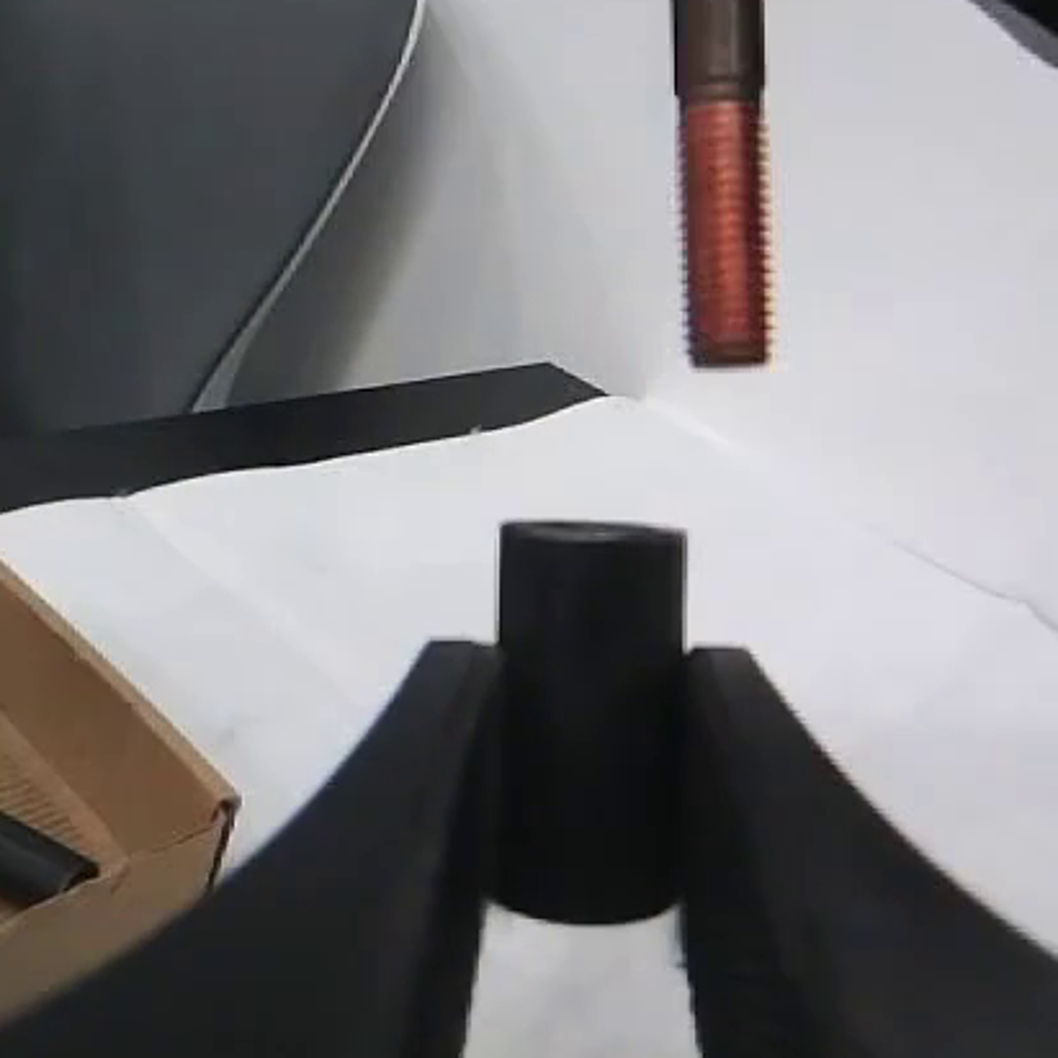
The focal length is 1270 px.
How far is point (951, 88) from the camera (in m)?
0.66
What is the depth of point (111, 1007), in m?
0.06
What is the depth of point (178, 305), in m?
0.89
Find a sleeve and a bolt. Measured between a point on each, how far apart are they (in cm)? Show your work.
Sleeve: at (590, 727), depth: about 10.8 cm
Bolt: at (722, 148), depth: about 12.5 cm
Offset across the image: about 5.4 cm
Depth offset = 12.5 - 10.8 = 1.7 cm
Straight-line distance = sqrt(offset across the image^2 + depth offset^2) = sqrt(5.4^2 + 1.7^2) = 5.7 cm
